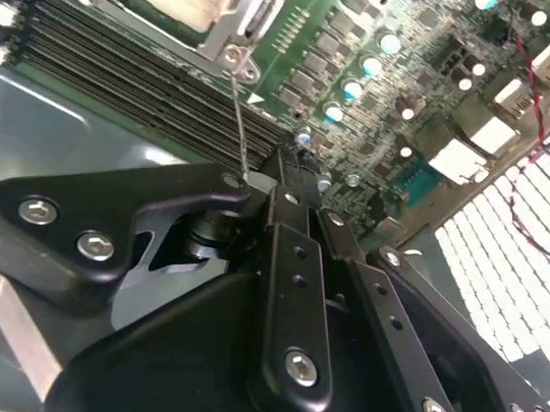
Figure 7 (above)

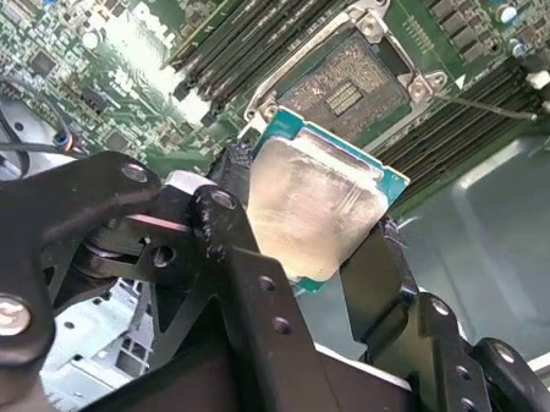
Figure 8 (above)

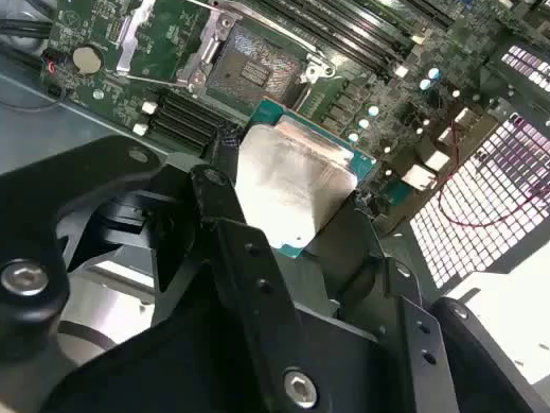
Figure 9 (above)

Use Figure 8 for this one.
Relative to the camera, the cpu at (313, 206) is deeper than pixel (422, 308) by 3.0cm.
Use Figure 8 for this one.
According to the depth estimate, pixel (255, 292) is 8.2cm from the camera.
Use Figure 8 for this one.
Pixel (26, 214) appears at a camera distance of 7.8cm.
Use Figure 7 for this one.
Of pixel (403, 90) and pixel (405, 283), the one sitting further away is pixel (403, 90).
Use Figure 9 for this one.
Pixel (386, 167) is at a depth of 35.9cm.
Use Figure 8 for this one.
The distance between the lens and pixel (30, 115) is 30.8cm.
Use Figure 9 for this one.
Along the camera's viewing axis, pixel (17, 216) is 6.7cm out.
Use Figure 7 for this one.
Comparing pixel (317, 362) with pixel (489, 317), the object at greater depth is pixel (489, 317).
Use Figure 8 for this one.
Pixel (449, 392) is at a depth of 8.4cm.
